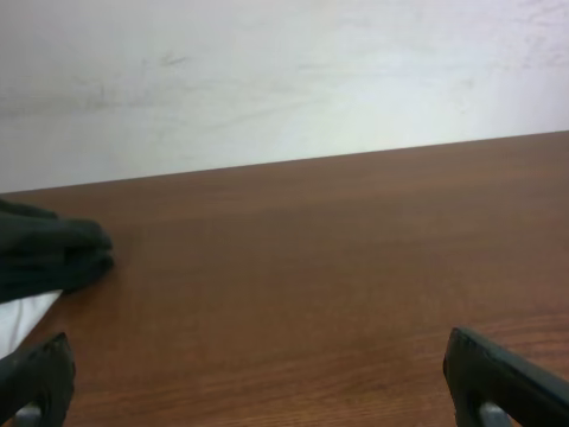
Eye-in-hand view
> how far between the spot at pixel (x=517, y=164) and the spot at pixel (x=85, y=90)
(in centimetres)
63.1 cm.
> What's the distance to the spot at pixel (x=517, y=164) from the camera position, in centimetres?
57.9 cm.
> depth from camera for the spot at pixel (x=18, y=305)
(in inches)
11.9 in.
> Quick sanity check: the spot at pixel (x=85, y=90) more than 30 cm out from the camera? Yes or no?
Yes.
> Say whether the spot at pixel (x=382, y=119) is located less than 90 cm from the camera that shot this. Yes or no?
Yes.
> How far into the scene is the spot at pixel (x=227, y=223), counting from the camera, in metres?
0.472 m.
